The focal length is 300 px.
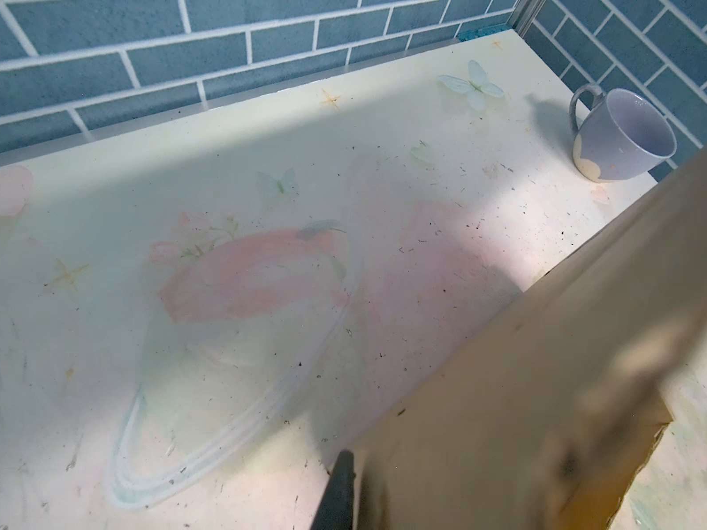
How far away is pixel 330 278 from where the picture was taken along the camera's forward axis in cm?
30.3

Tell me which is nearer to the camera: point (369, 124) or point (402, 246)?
point (402, 246)

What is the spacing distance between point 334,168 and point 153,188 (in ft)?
0.608

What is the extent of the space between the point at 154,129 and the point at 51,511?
316 mm

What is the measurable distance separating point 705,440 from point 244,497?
51.1 cm

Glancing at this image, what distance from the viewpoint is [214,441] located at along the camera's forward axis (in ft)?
0.738

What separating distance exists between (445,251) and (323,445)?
23.2 cm

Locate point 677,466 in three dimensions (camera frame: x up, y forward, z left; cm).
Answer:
(-20.7, 29.9, -35.9)

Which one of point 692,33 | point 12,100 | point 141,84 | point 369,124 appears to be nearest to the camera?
point 12,100

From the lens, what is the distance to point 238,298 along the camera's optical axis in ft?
0.904

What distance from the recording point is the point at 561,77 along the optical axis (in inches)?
24.95

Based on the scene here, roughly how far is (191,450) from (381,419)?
0.497ft

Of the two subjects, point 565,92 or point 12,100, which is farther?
point 565,92

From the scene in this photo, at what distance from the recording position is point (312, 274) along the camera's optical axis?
11.83 inches

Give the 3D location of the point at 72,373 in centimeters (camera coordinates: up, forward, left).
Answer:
(-7.7, 22.6, 21.1)

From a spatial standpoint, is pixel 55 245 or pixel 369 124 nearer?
pixel 55 245

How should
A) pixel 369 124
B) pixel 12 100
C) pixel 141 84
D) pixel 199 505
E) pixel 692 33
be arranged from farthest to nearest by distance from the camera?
1. pixel 692 33
2. pixel 369 124
3. pixel 141 84
4. pixel 12 100
5. pixel 199 505

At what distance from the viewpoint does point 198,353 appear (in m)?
0.250

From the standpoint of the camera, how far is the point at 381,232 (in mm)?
340

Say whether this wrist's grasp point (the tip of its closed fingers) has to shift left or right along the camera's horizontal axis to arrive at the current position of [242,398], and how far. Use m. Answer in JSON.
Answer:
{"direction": "left", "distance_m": 0.094}

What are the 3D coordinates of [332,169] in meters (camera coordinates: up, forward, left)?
(0.103, 0.362, 0.024)

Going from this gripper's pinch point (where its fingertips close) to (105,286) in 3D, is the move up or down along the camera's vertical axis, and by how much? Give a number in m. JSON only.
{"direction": "up", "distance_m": 0.040}

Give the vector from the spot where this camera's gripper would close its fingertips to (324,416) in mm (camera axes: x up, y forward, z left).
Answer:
(-64, 158, 27)

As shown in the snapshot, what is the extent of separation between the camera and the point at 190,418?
229 mm

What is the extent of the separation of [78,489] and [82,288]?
0.140m

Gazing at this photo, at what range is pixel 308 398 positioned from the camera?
0.823 ft

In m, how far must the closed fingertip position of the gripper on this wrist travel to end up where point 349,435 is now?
0.174
